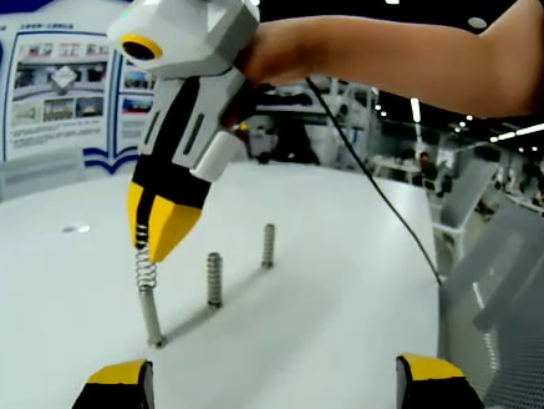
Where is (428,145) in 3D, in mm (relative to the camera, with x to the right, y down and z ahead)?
(2930, -1202, 4276)

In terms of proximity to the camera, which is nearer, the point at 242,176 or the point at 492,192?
the point at 242,176

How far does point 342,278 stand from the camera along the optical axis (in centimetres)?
32.8

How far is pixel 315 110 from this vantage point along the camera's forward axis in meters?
2.329

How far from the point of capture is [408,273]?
351mm

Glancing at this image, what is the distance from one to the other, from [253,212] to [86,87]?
79.72 inches

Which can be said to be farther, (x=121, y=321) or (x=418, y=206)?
(x=418, y=206)

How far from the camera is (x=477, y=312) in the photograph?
206 millimetres

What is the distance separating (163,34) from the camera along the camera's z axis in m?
0.105

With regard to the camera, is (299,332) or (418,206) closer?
(299,332)

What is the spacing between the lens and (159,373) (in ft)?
0.514

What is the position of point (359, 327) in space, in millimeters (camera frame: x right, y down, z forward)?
(88, 120, 233)

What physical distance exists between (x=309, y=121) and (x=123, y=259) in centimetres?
268.2

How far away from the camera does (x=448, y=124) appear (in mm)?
4154

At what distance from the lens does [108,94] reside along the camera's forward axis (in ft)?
5.883

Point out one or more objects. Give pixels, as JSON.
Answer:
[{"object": "spring", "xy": [146, 268]}]

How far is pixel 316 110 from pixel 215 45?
7.825 feet

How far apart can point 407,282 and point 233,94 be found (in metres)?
0.331
